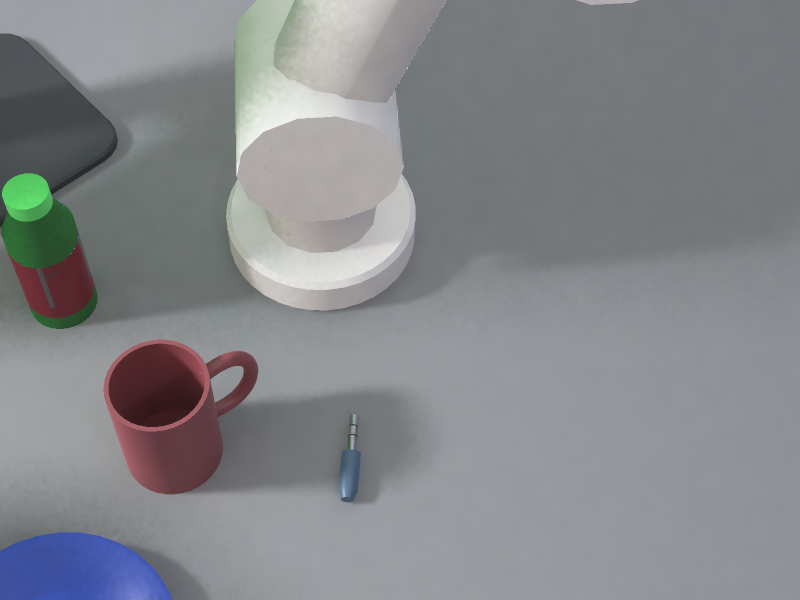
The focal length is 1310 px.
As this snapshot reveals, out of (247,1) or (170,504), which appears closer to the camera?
(170,504)

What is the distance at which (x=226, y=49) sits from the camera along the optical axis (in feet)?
3.619

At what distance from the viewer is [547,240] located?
1.001m

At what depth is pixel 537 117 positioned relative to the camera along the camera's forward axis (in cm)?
106.9

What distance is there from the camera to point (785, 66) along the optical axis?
3.630ft

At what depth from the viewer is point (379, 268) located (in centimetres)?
94.3

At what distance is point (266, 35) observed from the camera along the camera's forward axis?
0.847m

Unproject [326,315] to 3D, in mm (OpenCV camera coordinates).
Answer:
(-54, 11, 959)

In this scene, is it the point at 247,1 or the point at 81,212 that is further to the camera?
the point at 247,1

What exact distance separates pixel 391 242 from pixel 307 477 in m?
0.184

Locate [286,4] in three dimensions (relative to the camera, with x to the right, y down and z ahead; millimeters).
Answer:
(-74, -193, 853)

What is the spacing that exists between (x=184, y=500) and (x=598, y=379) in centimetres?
30.3

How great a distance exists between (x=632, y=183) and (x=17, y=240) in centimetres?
47.1

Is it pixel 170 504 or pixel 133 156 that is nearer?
pixel 170 504

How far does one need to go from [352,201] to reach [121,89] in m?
0.304

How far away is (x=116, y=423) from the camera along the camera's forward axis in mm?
815

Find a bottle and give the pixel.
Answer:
[47, 253]

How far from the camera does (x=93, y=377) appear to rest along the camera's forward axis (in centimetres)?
92.6
